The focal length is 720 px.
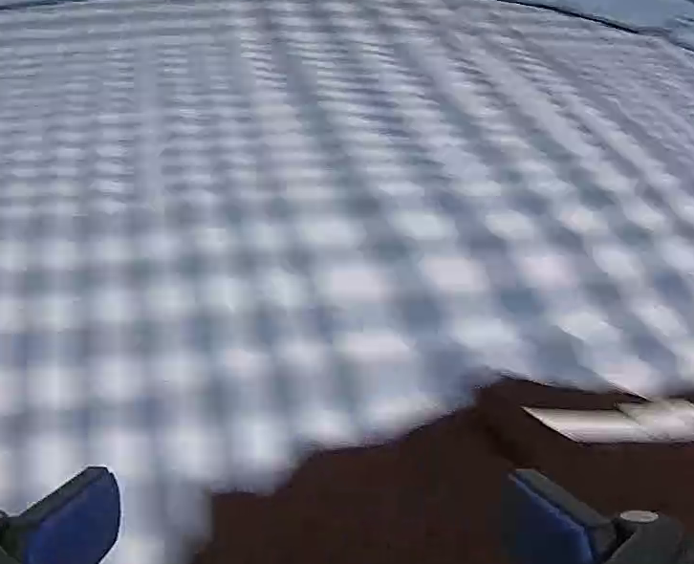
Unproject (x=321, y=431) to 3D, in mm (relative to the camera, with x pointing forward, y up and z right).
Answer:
(314, -67, -11)

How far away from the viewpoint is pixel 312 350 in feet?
1.161

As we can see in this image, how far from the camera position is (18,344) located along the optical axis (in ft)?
1.083

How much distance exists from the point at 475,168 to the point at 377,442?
0.941 ft

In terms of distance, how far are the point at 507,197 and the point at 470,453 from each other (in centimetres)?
25.2

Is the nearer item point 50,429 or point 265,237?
point 50,429

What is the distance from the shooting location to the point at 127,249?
0.399 metres

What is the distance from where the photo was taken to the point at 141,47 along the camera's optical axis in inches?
25.51

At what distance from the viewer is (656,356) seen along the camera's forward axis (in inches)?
14.99

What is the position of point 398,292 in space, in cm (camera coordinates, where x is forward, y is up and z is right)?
(39.6, -0.6, 2.9)

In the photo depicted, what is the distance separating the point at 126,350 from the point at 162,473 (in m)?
0.076

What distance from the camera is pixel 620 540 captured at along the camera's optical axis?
10.4 centimetres

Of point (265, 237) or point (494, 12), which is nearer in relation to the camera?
point (265, 237)

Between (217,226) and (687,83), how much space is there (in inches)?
25.45

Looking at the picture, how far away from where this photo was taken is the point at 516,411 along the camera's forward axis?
31.0 centimetres

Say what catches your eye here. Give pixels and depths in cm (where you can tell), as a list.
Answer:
- white collar band (665, 410)
- blue-and-white checked bed sheet (159, 182): 45.6 cm

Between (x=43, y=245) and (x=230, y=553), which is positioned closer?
(x=230, y=553)

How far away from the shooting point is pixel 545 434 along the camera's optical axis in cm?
30.2
